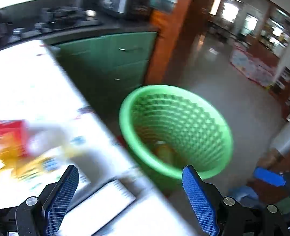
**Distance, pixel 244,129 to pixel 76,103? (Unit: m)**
1.938 m

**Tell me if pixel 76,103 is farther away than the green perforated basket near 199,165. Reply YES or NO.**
NO

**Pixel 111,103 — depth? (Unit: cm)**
111.6 cm

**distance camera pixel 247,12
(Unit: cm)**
343.4 cm

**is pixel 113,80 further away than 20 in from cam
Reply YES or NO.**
YES

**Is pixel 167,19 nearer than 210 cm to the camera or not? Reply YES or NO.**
YES

